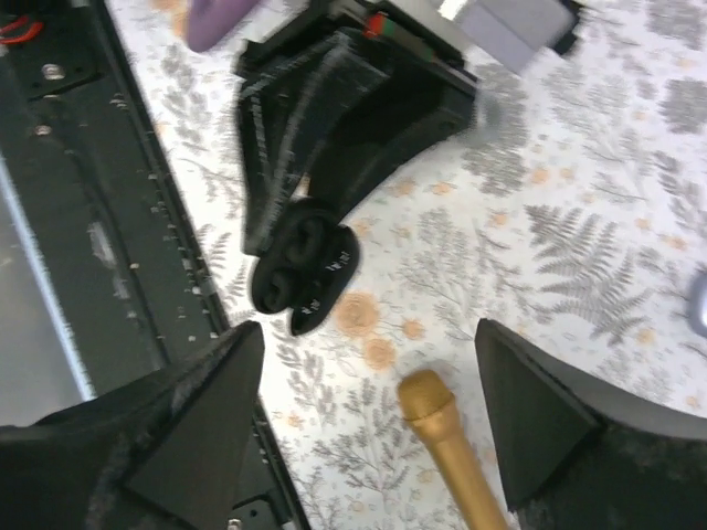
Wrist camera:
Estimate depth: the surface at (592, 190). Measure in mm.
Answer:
About 453mm.
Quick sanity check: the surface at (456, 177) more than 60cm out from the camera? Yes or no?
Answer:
No.
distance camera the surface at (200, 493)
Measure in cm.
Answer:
9.9cm from the camera.
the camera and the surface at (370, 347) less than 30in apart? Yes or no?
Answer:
Yes.
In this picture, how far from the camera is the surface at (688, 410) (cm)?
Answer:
Close to 43.8cm.
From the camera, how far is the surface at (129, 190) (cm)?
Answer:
It's 44.6cm away.
